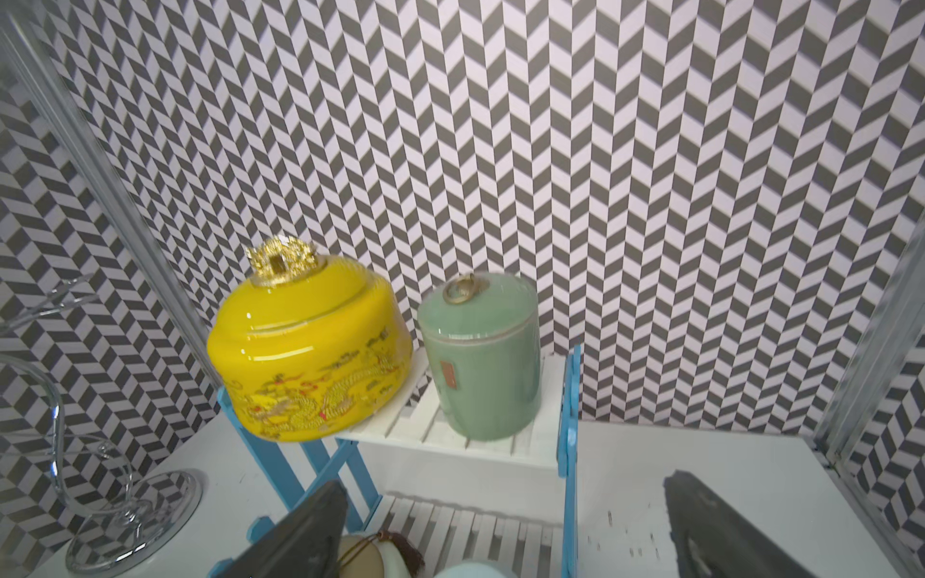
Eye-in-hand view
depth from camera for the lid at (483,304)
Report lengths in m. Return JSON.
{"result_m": 0.194}
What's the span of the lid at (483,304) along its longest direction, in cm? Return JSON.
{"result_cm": 7.6}
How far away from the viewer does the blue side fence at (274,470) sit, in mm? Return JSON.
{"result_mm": 333}
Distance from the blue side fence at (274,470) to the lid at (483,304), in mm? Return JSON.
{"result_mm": 304}
